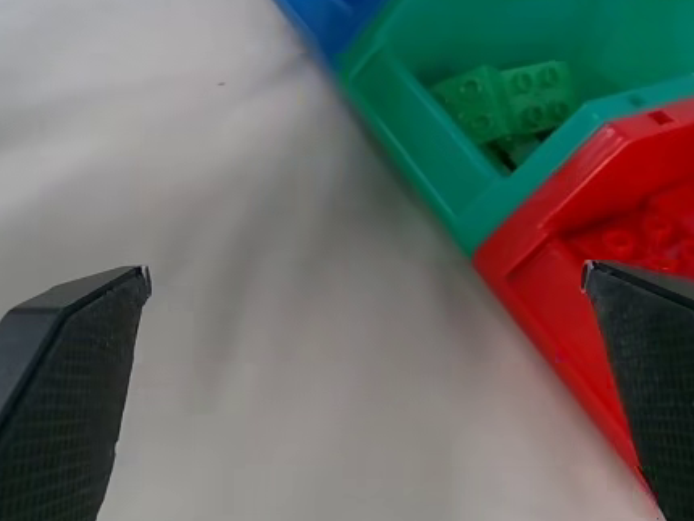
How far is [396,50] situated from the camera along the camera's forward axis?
0.935 feet

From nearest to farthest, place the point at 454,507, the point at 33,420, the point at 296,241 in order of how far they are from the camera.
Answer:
the point at 33,420 < the point at 454,507 < the point at 296,241

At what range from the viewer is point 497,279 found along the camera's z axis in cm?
22.4

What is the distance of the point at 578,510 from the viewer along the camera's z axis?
0.201 m

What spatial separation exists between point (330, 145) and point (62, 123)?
133 mm

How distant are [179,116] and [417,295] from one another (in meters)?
0.154

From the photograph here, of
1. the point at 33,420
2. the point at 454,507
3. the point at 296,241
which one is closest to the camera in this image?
the point at 33,420

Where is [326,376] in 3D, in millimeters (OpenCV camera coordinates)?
(-7, 41, 226)

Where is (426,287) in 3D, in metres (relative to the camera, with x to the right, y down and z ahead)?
(0.031, 0.011, 0.252)

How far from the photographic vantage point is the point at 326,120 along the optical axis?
316mm

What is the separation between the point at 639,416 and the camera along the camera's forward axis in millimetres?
88

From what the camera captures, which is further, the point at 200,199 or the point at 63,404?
the point at 200,199

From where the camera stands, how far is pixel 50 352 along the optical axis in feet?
0.223

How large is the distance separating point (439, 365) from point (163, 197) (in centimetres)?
14.0

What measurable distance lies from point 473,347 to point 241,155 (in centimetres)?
14.0

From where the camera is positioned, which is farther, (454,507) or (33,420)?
(454,507)

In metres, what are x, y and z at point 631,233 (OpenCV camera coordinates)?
(0.098, -0.010, 0.220)

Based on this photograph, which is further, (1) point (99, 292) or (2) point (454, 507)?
(2) point (454, 507)

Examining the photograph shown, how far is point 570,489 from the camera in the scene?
20.5 centimetres

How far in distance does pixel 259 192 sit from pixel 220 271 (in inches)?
1.81

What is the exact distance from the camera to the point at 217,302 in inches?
9.63

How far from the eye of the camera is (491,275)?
22.5 cm

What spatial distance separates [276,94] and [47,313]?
27.2 cm
